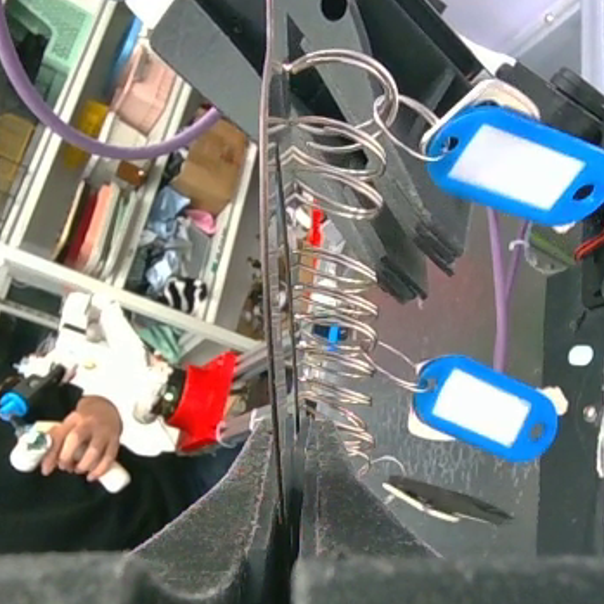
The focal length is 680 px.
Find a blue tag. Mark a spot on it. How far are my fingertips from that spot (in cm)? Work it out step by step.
Where the fingertips would meet: pixel (305, 431), depth ≈ 14.9 cm
Blue tag: pixel (509, 163), depth ≈ 18.9 cm
Ahead = object depth − fingertip depth = 18.9 − 14.9 = 4.0 cm
Right of the fingertips ≈ 5.5 cm
Down from the fingertips ≈ -6.9 cm
Distance = √(ahead² + right² + down²) = √(4.0² + 5.5² + (-6.9)²) = 9.7 cm
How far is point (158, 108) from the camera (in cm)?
234.7
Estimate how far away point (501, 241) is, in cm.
66.0
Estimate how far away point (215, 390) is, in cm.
112.8
